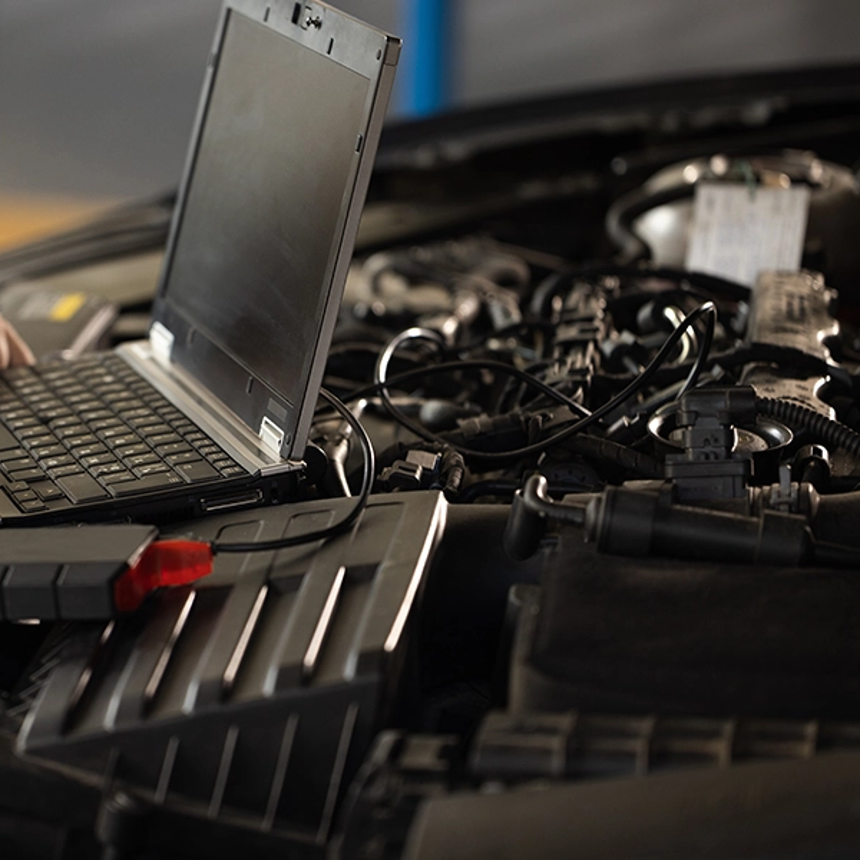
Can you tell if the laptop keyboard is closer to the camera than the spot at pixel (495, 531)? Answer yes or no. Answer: no
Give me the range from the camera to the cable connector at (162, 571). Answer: about 1074 millimetres
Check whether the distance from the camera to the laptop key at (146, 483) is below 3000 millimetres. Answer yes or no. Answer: yes
